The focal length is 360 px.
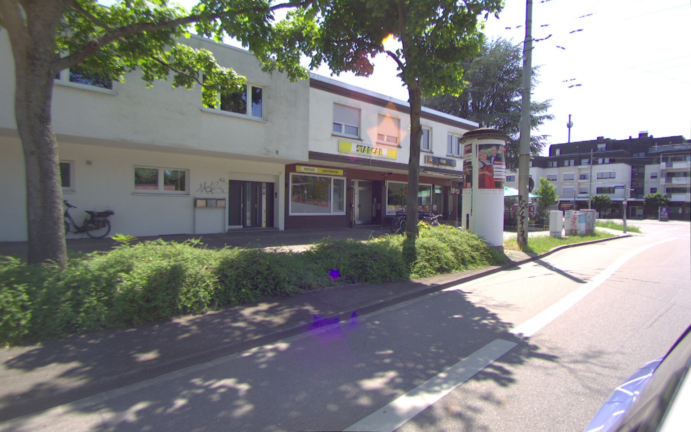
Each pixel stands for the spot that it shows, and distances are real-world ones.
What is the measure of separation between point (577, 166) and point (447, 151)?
213 feet

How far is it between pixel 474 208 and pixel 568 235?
409 inches

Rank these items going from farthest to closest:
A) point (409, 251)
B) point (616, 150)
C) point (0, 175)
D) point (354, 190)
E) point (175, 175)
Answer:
1. point (616, 150)
2. point (354, 190)
3. point (175, 175)
4. point (0, 175)
5. point (409, 251)

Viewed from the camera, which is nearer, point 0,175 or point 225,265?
point 225,265

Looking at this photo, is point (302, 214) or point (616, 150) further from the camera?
point (616, 150)

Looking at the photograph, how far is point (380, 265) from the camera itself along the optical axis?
24.1 feet

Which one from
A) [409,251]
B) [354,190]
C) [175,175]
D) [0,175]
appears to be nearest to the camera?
[409,251]

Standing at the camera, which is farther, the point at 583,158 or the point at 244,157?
the point at 583,158

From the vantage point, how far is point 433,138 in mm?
21006

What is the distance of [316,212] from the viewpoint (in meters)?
18.1

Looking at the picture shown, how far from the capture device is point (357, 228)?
19141mm

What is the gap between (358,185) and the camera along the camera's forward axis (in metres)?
21.2

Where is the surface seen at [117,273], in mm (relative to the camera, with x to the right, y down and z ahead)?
(-2978, 791, 4761)

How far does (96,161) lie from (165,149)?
7.14 feet

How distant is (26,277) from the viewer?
165 inches

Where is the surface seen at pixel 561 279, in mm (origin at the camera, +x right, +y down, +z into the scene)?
(5099, 1497, 8236)

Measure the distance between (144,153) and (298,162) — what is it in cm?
674

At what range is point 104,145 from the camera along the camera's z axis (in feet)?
39.1

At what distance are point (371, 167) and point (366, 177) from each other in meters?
1.20

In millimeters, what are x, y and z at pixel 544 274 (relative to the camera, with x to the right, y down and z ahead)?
(5113, 1508, 8979)

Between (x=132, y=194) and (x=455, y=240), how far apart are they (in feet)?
36.5

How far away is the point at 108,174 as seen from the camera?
12382 mm

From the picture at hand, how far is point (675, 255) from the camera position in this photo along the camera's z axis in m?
12.9
